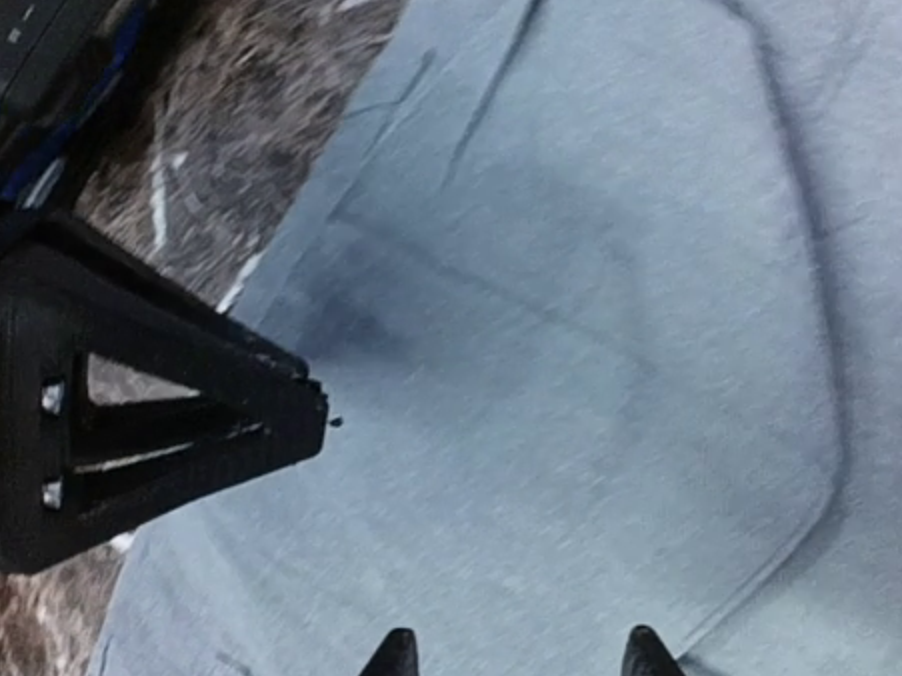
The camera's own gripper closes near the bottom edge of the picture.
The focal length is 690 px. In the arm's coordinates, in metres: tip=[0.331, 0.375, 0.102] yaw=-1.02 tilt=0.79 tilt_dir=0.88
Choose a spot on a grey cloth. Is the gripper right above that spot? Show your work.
Grey cloth: pixel (721, 267)
Where the gripper would land: (617, 592)
Error right in the image ≈ 0.031 m
Error up in the image ≈ 0.087 m
Image right, in the arm's axes = (cos(yaw), sin(yaw)) = (cos(-1.02), sin(-1.02)) = (0.523, -0.852)
Image up, in the arm's axes = (-sin(yaw), cos(yaw)) = (0.852, 0.523)
Move = error right · image right + error up · image up = 0.031 · (0.523, -0.852) + 0.087 · (0.852, 0.523) = (0.090, 0.019) m
Goal = tip + move = (0.331, 0.375) + (0.090, 0.019) = (0.421, 0.394) m
Length of the move = √(0.090² + 0.019²) = 0.092 m
Lined up (within 0.02 m)? 0.092 ≥ 0.02, so no
